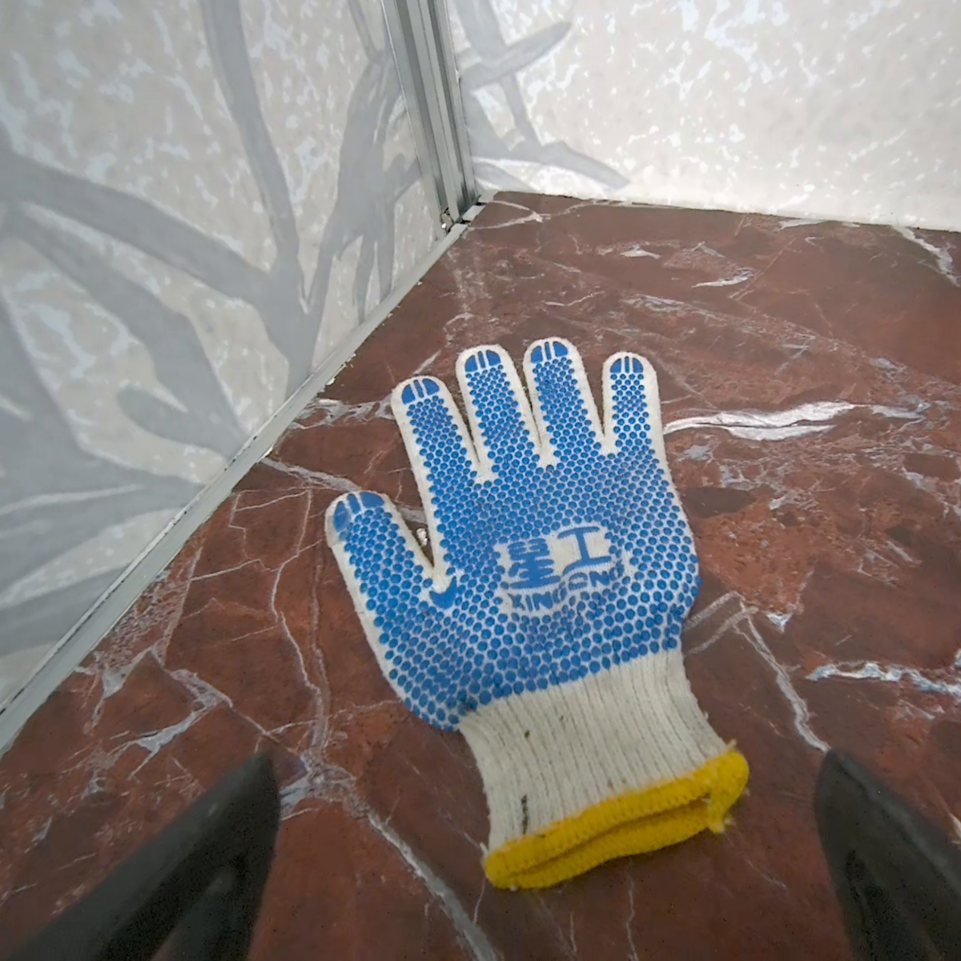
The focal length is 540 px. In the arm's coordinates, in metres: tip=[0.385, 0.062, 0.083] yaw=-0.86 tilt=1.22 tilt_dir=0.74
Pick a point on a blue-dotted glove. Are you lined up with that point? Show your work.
Blue-dotted glove: at (524, 632)
Going straight down, the gripper lands at: (563, 868)
Gap right in the picture ≈ -0.011 m
Gap up in the picture ≈ 0.062 m
Picture right, in the arm's axes = (cos(yaw), sin(yaw)) = (cos(-0.86), sin(-0.86)) = (0.652, -0.758)
Picture up, in the arm's axes = (-sin(yaw), cos(yaw)) = (0.758, 0.652)
Move = gap right × picture right + gap up × picture up = -0.011 × (0.652, -0.758) + 0.062 × (0.758, 0.652) = (0.040, 0.049) m
Goal = tip + move = (0.385, 0.062) + (0.040, 0.049) = (0.425, 0.111) m
Length of the move = √(0.040² + 0.049²) = 0.063 m
Lined up (within 0.02 m)? 0.063 ≥ 0.02, so no
